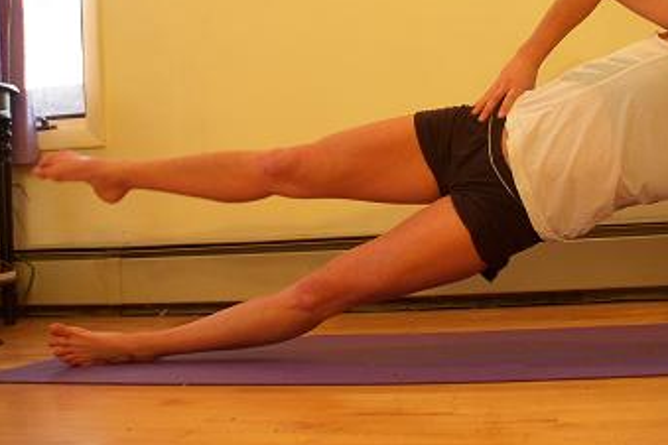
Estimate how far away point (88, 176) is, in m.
2.15
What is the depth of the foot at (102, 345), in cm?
225.0
